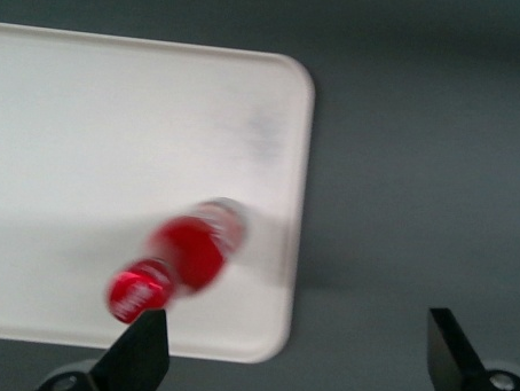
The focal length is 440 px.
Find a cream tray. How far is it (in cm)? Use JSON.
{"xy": [52, 143], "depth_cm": 37.7}
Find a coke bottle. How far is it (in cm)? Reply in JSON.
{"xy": [184, 257], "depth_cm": 24.8}
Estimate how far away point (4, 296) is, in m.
0.38
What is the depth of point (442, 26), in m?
0.39
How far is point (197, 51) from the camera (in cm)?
37.9
